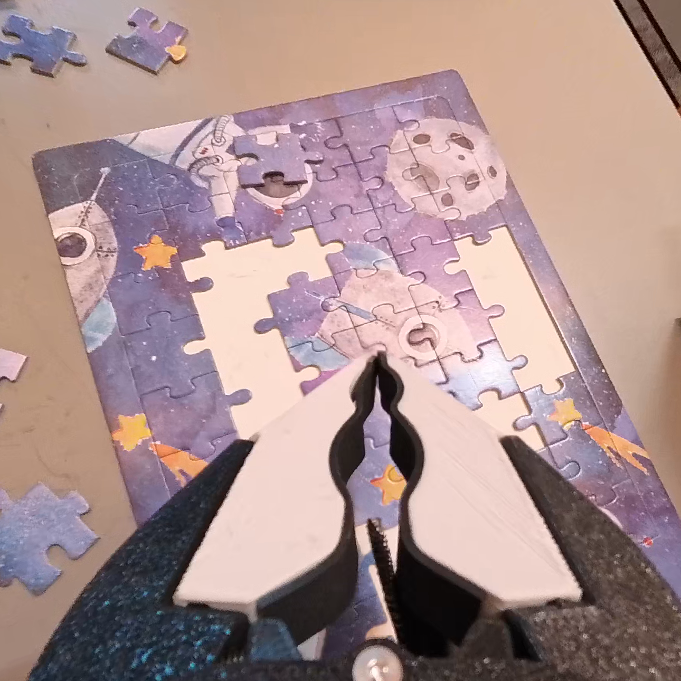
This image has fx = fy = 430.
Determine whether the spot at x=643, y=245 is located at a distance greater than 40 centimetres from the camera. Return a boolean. false
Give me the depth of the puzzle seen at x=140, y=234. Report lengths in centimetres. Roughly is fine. 21
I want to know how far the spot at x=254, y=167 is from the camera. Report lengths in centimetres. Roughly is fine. 22
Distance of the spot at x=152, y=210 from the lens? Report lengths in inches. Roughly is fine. 8
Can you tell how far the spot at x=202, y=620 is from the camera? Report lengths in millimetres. 58
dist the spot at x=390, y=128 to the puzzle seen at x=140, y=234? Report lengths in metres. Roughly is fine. 0.13
